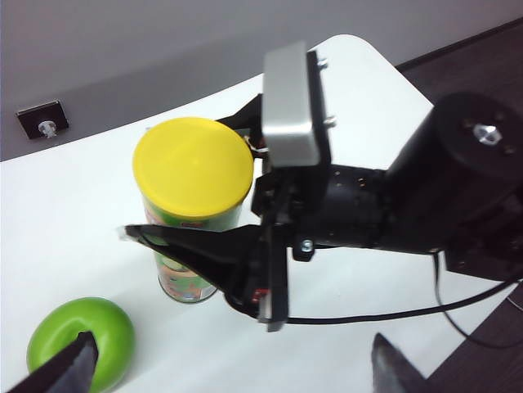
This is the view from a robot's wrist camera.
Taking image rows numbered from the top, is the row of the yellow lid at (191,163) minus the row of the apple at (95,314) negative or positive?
Negative
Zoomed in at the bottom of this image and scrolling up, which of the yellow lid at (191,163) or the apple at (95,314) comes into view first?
The apple
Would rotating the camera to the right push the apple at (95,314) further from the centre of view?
Yes
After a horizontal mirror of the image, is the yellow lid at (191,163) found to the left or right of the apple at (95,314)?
Left
